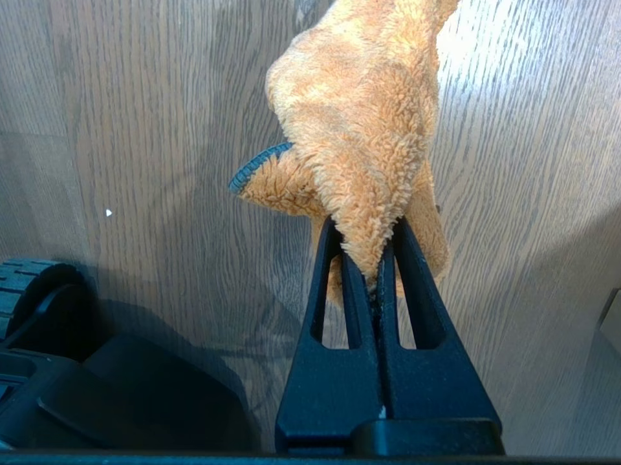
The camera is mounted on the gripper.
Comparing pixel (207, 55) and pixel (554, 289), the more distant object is pixel (554, 289).
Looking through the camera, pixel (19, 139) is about 0.444m away.
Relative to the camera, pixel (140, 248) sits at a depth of 0.485m.
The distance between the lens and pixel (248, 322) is 0.511m.
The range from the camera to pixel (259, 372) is 0.544m.
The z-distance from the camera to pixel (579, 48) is 0.347m.
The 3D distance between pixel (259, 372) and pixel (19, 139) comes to 0.379m.
